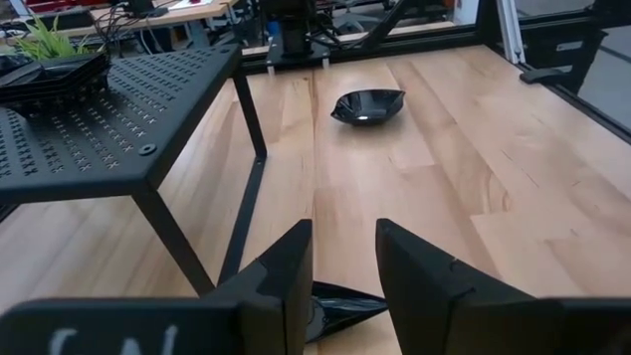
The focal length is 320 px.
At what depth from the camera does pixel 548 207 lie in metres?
0.285

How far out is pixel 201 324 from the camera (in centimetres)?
3.4

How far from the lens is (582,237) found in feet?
0.842

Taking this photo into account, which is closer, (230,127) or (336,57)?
(230,127)

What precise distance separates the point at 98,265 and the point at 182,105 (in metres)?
0.194

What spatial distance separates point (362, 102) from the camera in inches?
17.60

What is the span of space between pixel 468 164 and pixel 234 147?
0.292 meters

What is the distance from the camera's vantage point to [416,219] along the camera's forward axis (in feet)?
0.970

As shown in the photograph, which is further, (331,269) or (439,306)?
(331,269)

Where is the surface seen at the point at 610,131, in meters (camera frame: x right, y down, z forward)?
(0.333, -0.052, 0.359)

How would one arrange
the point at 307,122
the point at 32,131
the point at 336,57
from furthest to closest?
the point at 336,57
the point at 307,122
the point at 32,131

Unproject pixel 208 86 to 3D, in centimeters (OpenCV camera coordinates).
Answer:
(-8.2, -7.0, 24.8)

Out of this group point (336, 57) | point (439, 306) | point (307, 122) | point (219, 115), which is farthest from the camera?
point (336, 57)

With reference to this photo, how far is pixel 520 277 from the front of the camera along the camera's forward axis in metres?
0.237

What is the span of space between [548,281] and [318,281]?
168mm

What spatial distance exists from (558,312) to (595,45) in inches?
32.83

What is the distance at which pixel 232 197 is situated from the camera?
1.171ft

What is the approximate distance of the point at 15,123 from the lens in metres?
0.237

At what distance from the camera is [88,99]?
10.12 inches

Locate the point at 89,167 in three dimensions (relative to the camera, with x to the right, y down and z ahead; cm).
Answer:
(-12.2, -0.5, 17.3)

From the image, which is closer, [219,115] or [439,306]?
[439,306]

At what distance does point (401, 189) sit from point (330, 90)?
271mm

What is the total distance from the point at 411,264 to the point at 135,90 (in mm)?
267
